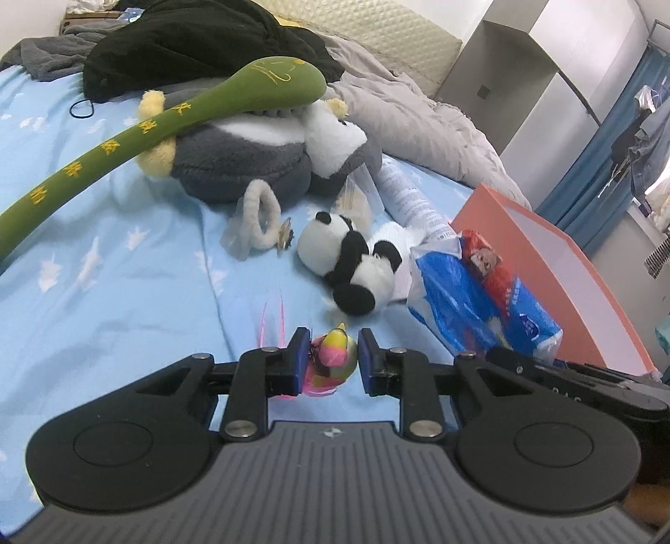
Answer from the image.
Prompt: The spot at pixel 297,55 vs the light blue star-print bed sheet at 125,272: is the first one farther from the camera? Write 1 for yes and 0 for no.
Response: 1

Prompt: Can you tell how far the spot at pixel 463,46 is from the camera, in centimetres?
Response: 155 centimetres

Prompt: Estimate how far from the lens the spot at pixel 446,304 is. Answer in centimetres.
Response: 24 centimetres

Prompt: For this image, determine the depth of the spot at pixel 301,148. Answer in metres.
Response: 0.33 metres

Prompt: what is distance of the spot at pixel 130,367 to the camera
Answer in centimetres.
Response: 16 centimetres

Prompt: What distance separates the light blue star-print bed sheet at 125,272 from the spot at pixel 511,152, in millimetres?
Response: 2122 millimetres

